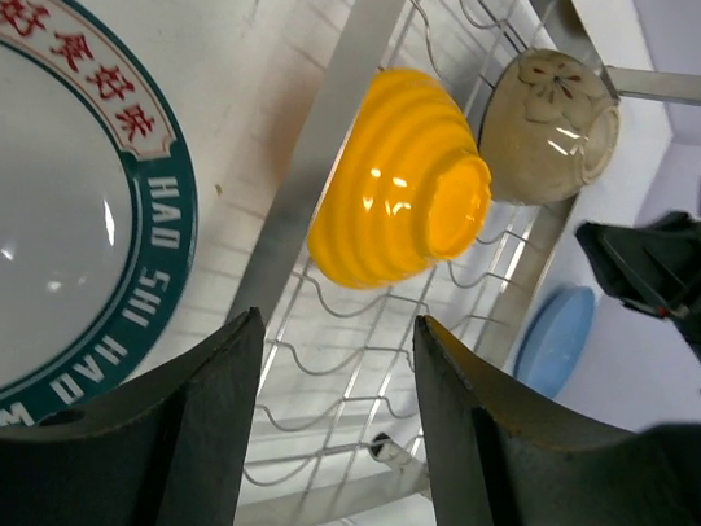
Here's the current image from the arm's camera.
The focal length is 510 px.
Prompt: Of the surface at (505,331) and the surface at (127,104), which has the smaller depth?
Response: surface at (127,104)

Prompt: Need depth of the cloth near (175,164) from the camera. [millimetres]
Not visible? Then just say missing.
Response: missing

